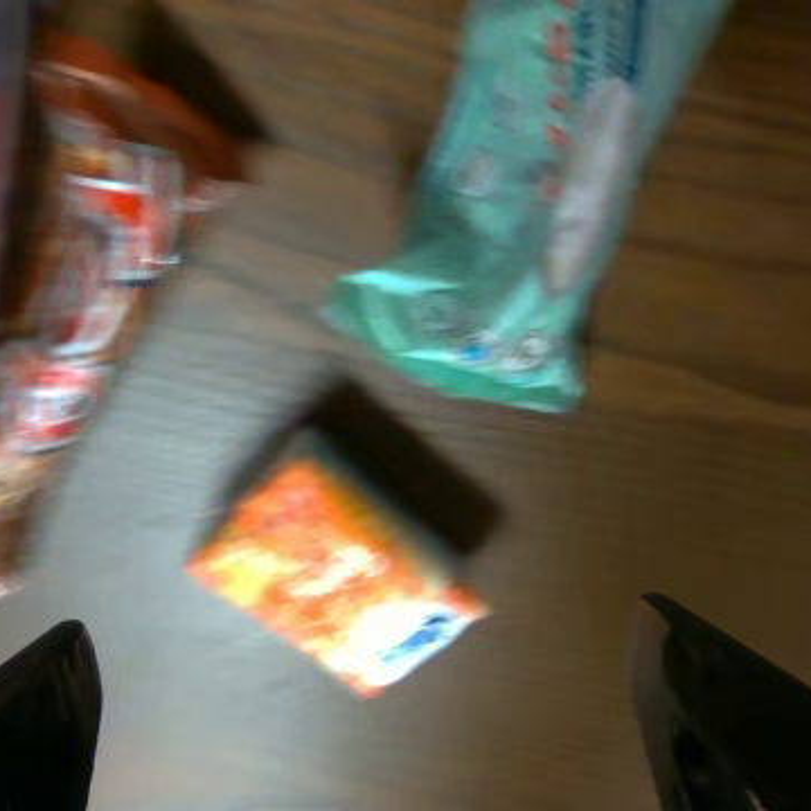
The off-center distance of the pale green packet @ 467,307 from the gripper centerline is 2.7cm to the right.
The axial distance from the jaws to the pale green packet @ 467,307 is 8.2cm.
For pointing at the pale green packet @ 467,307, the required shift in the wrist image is up.
